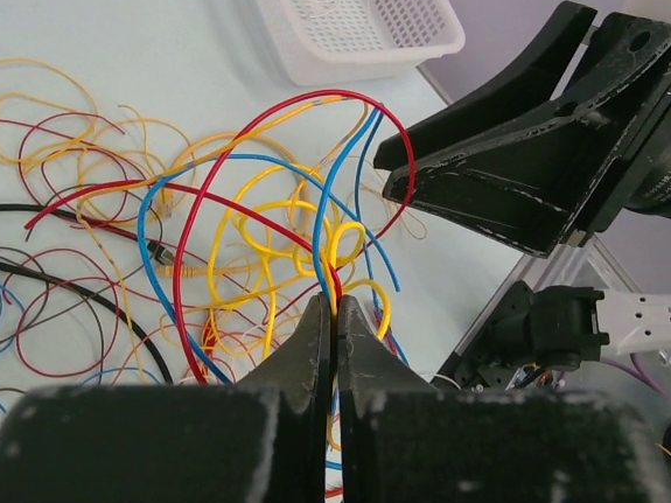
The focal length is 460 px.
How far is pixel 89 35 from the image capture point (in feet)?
1.61

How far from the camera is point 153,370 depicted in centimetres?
41.2

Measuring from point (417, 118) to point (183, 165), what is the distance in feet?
1.17

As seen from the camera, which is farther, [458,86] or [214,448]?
[458,86]

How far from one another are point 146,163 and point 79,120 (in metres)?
0.07

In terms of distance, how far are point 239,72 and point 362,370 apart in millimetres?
546

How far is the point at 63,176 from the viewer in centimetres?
43.2

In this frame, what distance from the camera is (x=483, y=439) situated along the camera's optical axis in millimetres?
32

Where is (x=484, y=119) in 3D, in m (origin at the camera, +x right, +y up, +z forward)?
(0.076, 0.067, 0.231)

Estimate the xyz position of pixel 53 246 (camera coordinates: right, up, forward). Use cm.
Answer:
(-25.4, 0.4, 40.9)

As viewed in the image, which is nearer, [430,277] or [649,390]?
[430,277]

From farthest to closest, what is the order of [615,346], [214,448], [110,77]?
[110,77], [615,346], [214,448]

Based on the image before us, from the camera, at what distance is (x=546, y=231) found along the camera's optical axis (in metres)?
0.20

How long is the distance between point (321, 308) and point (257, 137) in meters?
0.44

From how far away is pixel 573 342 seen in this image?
46.8cm

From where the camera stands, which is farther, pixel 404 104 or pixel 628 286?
pixel 628 286

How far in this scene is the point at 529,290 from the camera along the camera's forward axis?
64.7cm

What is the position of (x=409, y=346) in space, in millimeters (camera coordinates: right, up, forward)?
(87, -112, 539)

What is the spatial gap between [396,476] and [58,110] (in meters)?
0.53

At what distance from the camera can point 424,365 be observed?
54.0 cm

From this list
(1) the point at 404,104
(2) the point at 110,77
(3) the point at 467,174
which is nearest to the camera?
(3) the point at 467,174

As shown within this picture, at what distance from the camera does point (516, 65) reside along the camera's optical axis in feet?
0.75

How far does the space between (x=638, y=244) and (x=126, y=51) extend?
0.78 metres
